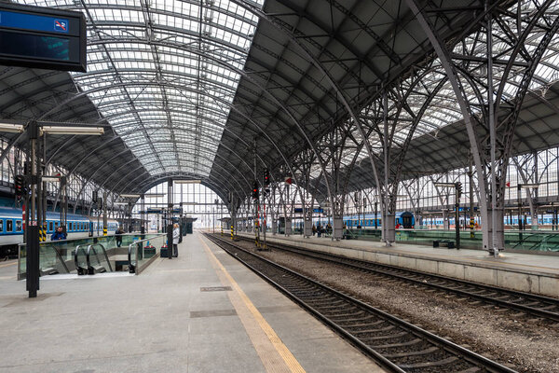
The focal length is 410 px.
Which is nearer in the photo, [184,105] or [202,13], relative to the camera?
[202,13]

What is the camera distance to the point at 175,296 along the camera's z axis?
11.0m

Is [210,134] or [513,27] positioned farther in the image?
[210,134]

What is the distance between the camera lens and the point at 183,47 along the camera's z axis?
3225 cm

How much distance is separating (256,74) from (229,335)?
2960 cm

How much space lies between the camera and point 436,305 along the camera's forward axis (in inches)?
424

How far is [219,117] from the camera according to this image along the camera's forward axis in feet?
180

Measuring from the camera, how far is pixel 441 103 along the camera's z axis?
42.5 meters

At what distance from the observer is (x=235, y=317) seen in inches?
327

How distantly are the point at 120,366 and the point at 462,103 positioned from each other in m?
16.4

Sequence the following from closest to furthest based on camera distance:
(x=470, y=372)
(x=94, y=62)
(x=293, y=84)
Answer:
(x=470, y=372), (x=293, y=84), (x=94, y=62)

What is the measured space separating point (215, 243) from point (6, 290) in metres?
33.9

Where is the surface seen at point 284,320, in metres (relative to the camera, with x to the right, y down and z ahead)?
(0.10, 2.69, 8.29)

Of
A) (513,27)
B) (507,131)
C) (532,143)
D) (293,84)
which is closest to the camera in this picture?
(507,131)

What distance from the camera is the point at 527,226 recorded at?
164ft

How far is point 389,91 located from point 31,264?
22.0m

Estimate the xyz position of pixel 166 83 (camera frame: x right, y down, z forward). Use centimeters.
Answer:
(-1148, -1044, 4172)

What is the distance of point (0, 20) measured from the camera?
5641 mm

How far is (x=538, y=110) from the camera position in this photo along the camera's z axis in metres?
40.5

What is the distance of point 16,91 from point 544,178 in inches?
2263

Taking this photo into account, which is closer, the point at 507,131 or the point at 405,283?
the point at 405,283

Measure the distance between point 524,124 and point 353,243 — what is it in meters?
25.6

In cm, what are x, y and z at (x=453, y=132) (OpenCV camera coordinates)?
(2096, -646, 4962)
